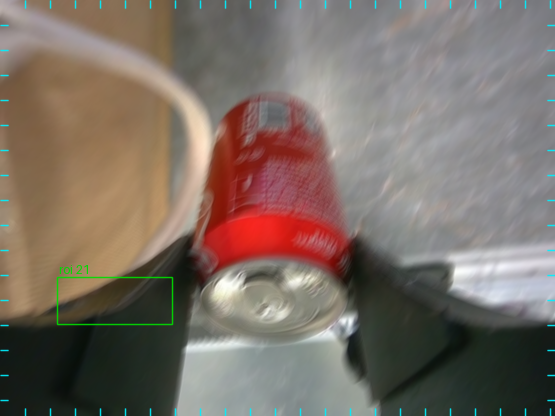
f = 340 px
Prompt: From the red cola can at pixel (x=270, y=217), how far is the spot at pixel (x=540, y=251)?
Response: 47.0 cm

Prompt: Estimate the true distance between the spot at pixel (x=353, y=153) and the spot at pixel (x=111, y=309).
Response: 33.2 cm

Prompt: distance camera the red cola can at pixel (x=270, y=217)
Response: 11.0 cm

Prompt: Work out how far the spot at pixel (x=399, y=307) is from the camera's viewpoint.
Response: 8.6 cm

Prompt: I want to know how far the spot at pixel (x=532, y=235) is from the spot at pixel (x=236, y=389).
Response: 49.1 cm

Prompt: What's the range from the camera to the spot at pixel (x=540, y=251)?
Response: 43.0 cm

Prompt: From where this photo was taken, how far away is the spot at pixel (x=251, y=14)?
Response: 30.8 cm

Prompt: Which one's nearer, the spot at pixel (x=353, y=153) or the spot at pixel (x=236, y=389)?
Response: the spot at pixel (x=353, y=153)

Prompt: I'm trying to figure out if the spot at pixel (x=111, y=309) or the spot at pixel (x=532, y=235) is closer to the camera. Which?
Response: the spot at pixel (x=111, y=309)

